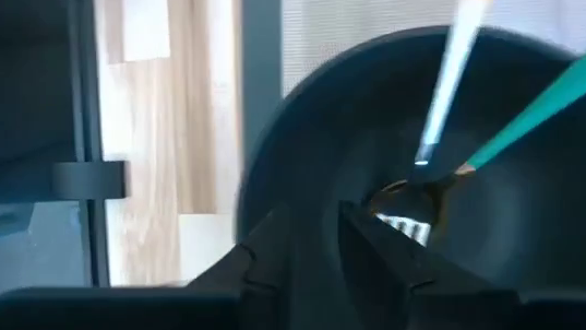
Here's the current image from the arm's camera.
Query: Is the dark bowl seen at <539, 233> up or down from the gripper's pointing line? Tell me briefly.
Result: The gripper should go down.
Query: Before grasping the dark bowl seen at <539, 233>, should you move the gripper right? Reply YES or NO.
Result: YES
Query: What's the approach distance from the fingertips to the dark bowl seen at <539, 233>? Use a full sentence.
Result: The remaining forward travel before the fingers are even with the dark bowl seen at <539, 233> is 3.9 cm.
